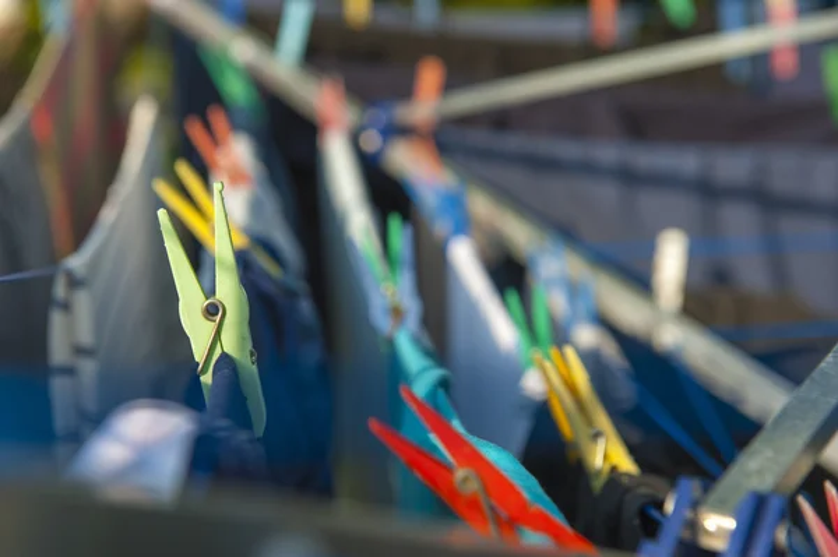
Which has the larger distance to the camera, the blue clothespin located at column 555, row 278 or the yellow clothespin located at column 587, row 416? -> I'd go with the blue clothespin.
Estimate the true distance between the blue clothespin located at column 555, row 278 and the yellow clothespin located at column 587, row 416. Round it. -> It comes to 21 cm.
